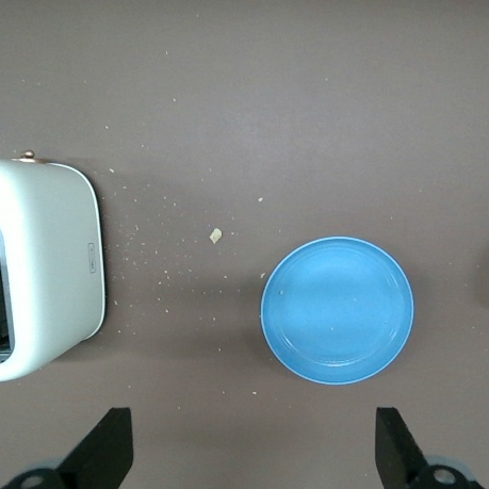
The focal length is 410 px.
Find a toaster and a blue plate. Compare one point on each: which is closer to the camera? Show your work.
Toaster: pixel (20, 218), depth ≈ 38.5 cm
Blue plate: pixel (338, 297), depth ≈ 55.2 cm
Compare the depths: 38.5 < 55.2
Closer: toaster
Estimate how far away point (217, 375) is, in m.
0.575
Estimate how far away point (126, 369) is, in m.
0.574
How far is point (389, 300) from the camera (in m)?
0.546
